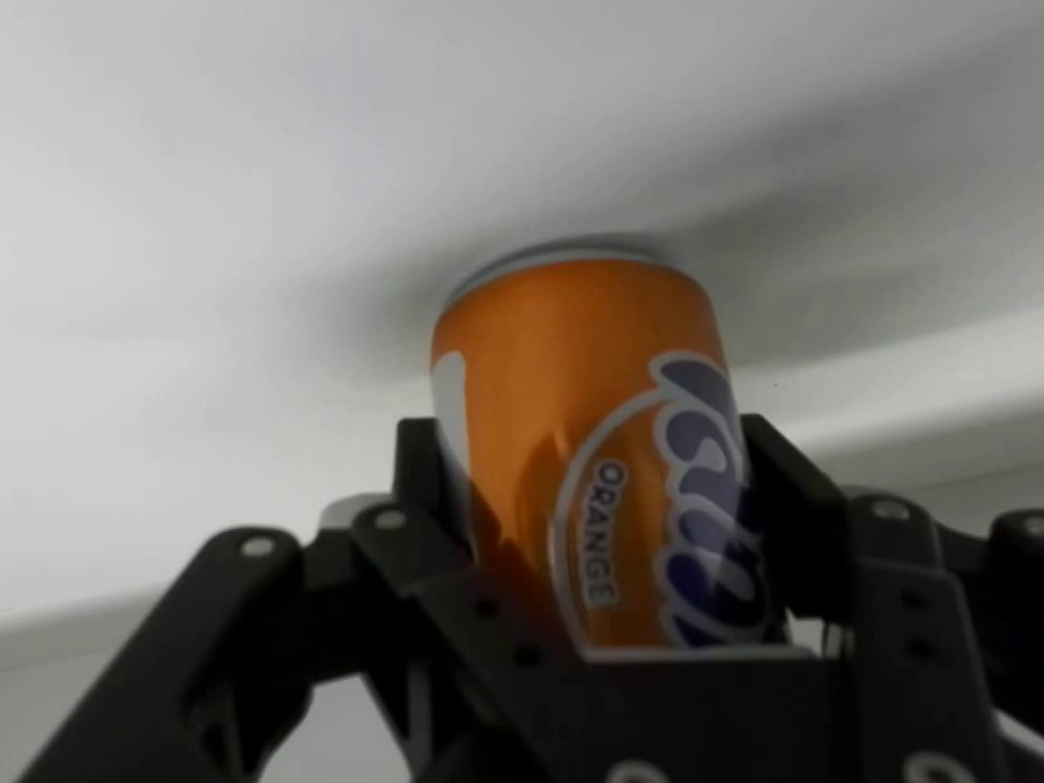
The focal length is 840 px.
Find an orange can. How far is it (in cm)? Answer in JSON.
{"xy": [593, 438], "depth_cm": 13.3}
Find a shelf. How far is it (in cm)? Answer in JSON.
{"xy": [28, 288], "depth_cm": 14.5}
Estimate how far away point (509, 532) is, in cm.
13.4
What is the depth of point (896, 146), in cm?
13.7
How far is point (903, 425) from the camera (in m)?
0.25
